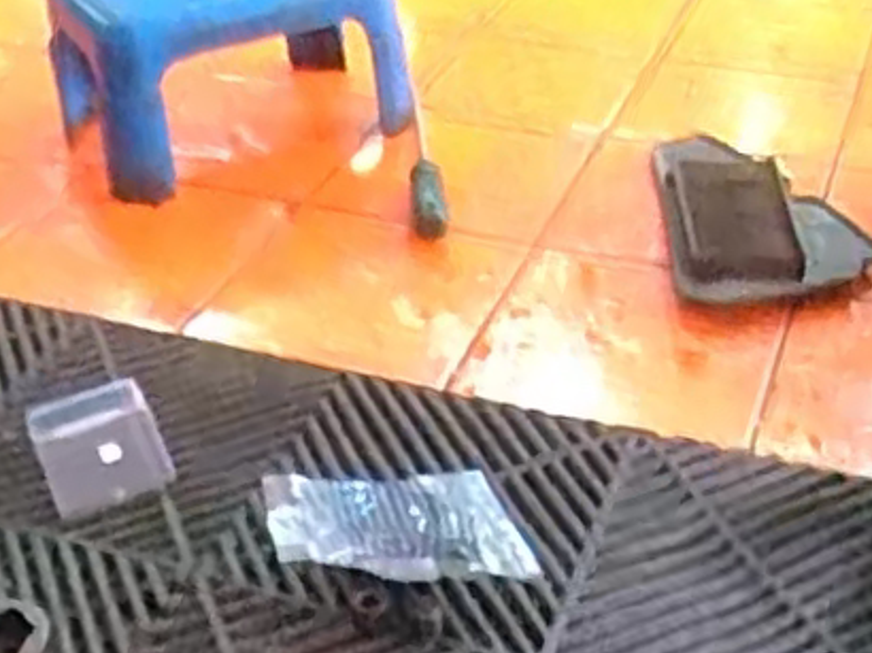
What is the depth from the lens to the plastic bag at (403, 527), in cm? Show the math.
Opposite edges: (267, 530), (517, 525)
True size across the line of sight ≈ 13.8 cm
Size in pixels = √((517 - 267)² + (530 - 525)²) = 250 px
Focal length ≈ 1260 px
Depth = focal length × true size / size in pixels = 1260 × 13.8 / 250 = 69.6 cm
